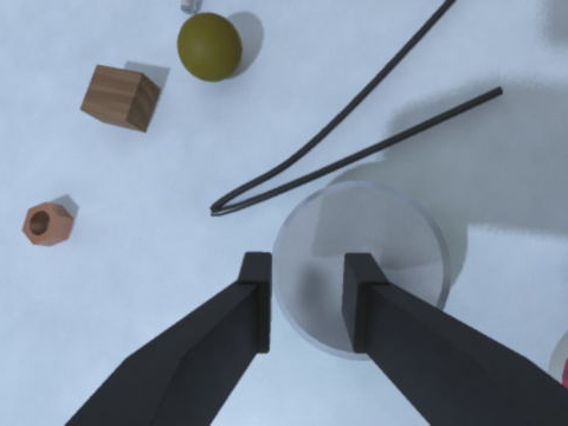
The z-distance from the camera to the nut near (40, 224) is twenty-six centimetres.
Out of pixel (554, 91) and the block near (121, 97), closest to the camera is pixel (554, 91).
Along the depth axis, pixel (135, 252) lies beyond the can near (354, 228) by seven centimetres.
